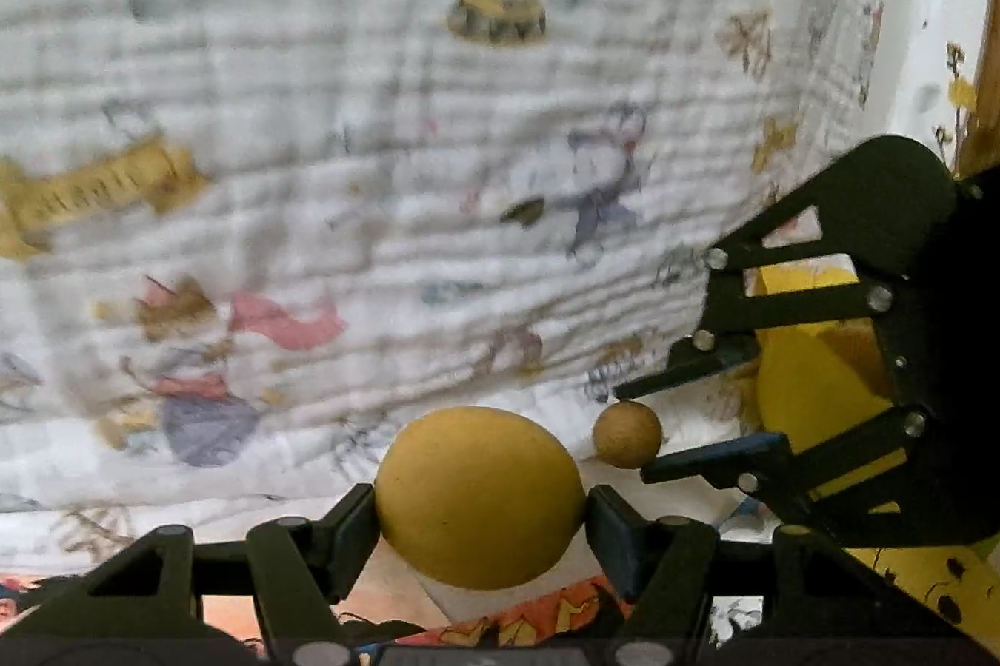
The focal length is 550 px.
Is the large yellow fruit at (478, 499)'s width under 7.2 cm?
yes
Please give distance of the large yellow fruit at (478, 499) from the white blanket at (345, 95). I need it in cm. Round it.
The distance from the large yellow fruit at (478, 499) to the white blanket at (345, 95) is 12 cm.
